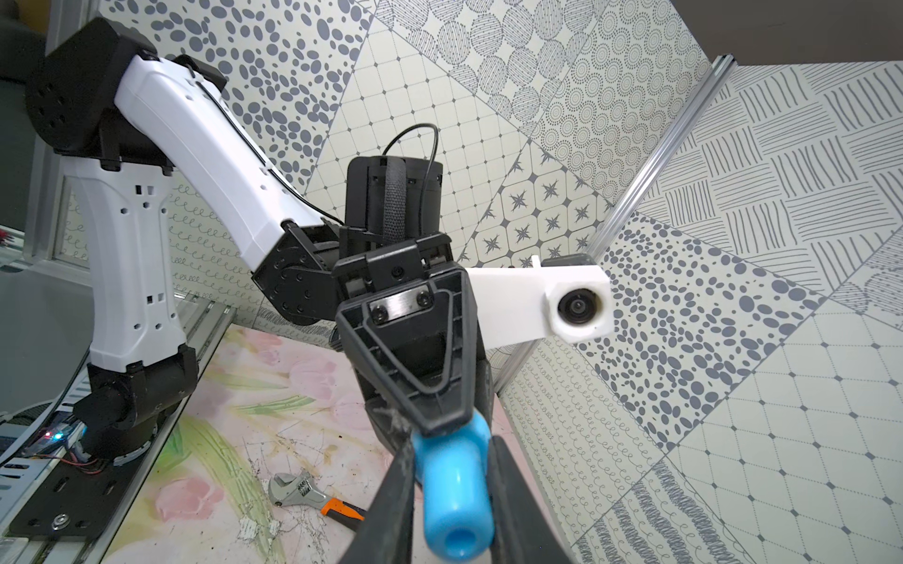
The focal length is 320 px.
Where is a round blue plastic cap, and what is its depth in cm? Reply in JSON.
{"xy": [459, 529], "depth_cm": 7.4}
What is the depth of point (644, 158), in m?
0.760
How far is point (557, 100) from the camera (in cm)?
64.2
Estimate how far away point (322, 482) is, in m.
0.486
